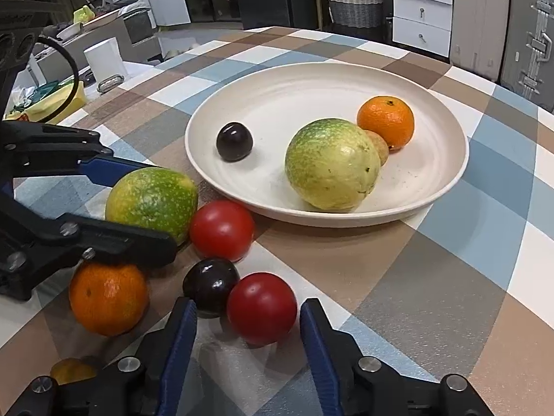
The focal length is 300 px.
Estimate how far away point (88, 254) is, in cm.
11.7
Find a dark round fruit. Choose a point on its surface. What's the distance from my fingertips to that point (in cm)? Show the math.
Where the fingertips would meet: at (248, 317), depth: about 12.9 cm
Dark round fruit: at (233, 141), depth: about 19.3 cm
Ahead = object depth - fingertip depth = 19.3 - 12.9 = 6.4 cm
Right of the fingertips: about -1.0 cm
Down from the fingertips: about -9.8 cm
Distance = sqrt(ahead^2 + right^2 + down^2) = sqrt(6.4^2 + (-1.0)^2 + (-9.8)^2) = 11.7 cm
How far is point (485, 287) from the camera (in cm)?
12.0
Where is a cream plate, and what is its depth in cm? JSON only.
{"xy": [277, 101], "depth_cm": 25.3}
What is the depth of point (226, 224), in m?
0.141
